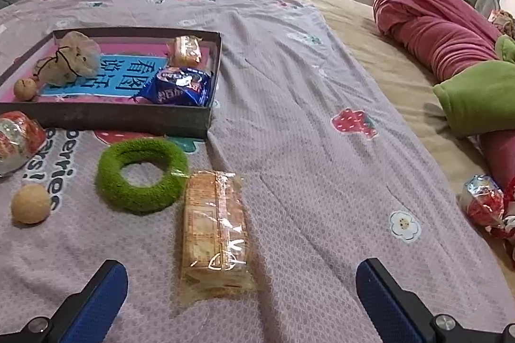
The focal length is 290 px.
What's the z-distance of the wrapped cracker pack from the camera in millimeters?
178

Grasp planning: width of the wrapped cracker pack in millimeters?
41

